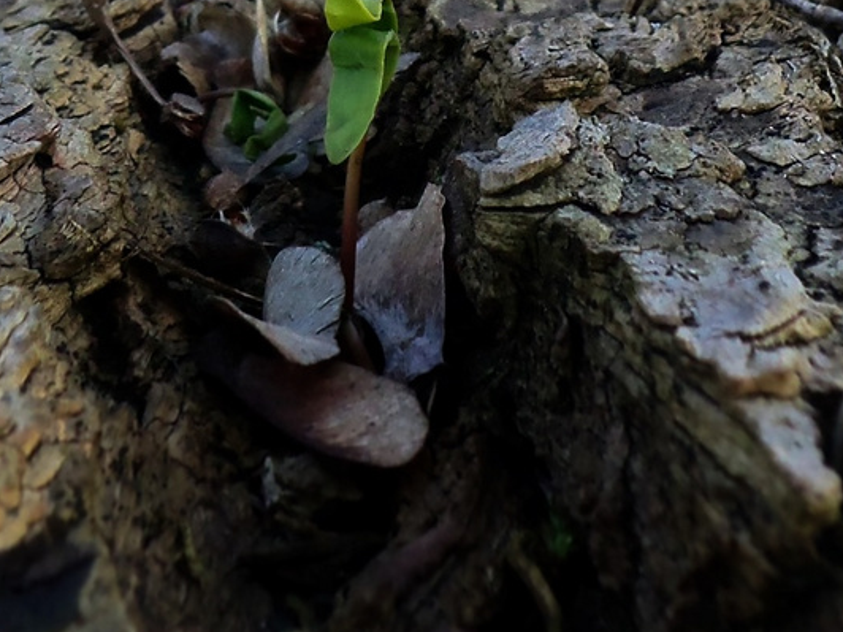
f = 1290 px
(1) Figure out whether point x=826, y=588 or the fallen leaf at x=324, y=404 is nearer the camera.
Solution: Point x=826, y=588.
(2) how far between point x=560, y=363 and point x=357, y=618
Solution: Approximately 3 cm.
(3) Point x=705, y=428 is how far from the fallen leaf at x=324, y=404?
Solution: Approximately 4 cm.
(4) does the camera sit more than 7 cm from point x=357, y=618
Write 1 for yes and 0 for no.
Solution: 1
